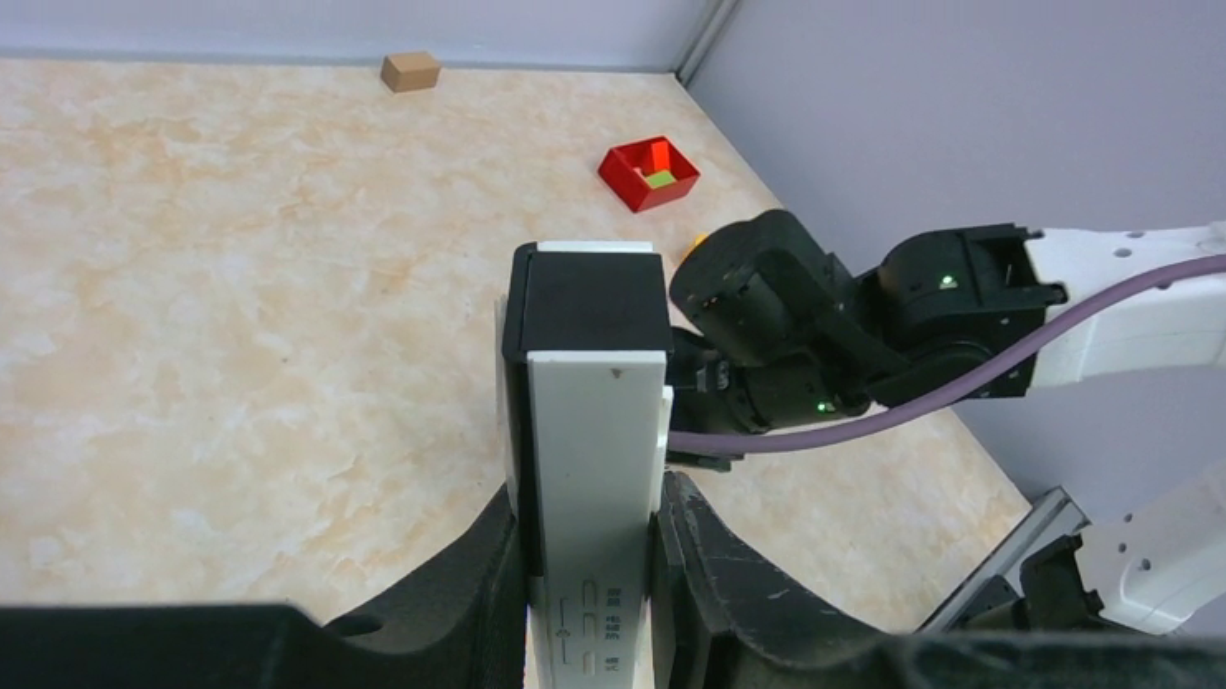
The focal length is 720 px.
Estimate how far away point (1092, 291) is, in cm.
31.4
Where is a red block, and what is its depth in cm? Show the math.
Position in the image: (627, 166)
Edge pixels: (620, 146), (673, 199)
Apparent span = sqrt((673 - 620)**2 + (199 - 146)**2) = 75 px
Real span ~ 7.8 cm
Distance = focal length * real span / apparent span = 720 * 7.8 / 75 = 74.9 cm
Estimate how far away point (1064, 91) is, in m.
0.701
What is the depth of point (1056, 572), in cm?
51.0
